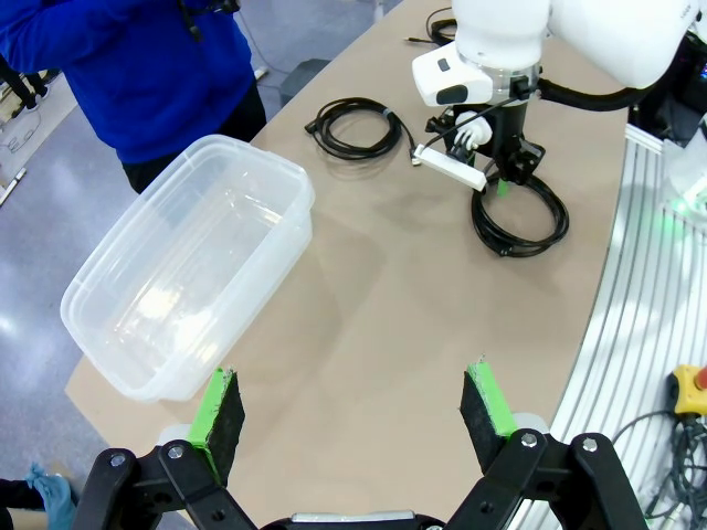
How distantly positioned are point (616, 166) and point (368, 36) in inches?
23.11

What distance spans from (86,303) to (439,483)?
0.489 m

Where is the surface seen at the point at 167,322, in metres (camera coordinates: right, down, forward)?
(-0.255, 0.070, 0.508)

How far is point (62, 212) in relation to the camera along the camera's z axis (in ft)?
6.370

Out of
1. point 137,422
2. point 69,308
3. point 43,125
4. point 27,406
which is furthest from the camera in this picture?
point 43,125

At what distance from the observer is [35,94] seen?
273.3 centimetres

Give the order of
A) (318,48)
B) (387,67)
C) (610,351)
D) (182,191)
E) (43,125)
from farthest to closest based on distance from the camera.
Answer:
(43,125), (318,48), (387,67), (610,351), (182,191)

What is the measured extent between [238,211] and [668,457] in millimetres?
820

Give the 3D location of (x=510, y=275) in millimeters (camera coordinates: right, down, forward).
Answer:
(207, 5, 498)

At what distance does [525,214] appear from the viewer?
1.764ft

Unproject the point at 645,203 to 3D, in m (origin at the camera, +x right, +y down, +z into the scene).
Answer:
(0.630, -0.147, 0.691)

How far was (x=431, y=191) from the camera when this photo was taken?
57.2 cm

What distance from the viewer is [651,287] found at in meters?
0.610

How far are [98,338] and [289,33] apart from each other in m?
2.591

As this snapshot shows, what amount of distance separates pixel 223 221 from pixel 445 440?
427mm

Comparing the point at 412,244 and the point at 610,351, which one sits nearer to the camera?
the point at 412,244

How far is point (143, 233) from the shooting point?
49.5 centimetres

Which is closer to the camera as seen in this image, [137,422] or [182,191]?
[137,422]

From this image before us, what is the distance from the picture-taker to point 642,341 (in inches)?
22.42

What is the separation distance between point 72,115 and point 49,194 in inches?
34.49

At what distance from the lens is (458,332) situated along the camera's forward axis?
1.551 feet

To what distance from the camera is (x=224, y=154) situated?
51.9cm

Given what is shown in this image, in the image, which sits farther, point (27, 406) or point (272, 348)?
point (27, 406)
